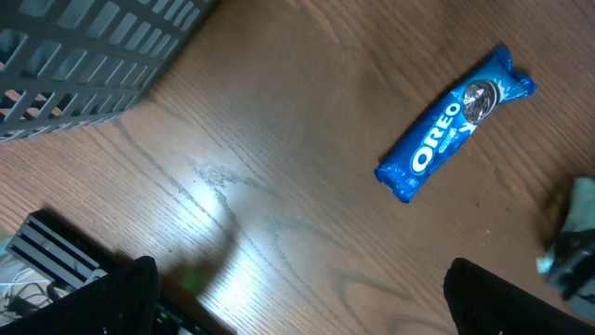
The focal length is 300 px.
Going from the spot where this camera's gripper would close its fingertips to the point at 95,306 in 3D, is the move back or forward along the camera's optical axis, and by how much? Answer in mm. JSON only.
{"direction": "back", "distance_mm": 26}

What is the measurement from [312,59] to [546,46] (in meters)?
0.267

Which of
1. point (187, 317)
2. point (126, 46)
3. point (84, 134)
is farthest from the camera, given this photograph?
point (187, 317)

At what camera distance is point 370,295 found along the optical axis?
0.395 m

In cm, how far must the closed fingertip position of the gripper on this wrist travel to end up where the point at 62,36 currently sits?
18.9

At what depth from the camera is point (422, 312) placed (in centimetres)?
39.8

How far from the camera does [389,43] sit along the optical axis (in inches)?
13.53

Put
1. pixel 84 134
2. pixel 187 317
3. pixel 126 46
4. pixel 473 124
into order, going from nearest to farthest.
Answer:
1. pixel 126 46
2. pixel 473 124
3. pixel 84 134
4. pixel 187 317

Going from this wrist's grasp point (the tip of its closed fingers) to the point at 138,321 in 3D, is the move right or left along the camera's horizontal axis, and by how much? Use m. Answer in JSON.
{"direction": "left", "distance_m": 0.047}

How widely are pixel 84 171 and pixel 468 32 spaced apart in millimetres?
488

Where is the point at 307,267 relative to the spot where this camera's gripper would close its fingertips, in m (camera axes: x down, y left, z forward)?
(0.095, -0.011, 0.294)

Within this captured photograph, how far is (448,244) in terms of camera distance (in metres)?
0.382

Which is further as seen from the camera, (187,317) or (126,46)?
(187,317)

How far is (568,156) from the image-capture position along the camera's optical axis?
14.25 inches

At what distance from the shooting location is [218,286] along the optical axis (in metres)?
0.395

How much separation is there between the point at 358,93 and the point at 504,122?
0.178 metres

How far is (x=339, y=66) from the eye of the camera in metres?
0.349

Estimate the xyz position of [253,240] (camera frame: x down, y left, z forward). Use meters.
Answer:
(0.092, 0.059, 0.384)

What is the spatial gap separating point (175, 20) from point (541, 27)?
393mm

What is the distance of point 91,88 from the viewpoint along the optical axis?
0.771 feet

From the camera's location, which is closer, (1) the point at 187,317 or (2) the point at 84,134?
(2) the point at 84,134

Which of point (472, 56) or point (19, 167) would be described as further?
point (19, 167)

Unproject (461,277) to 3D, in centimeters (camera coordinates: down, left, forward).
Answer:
(3.2, -4.8, 8.8)

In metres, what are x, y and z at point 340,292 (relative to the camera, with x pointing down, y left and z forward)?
(0.163, -0.054, 0.395)

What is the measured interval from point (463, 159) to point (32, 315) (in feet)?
1.304

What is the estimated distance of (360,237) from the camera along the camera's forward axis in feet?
1.254

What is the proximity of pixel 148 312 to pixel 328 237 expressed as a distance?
30.2cm
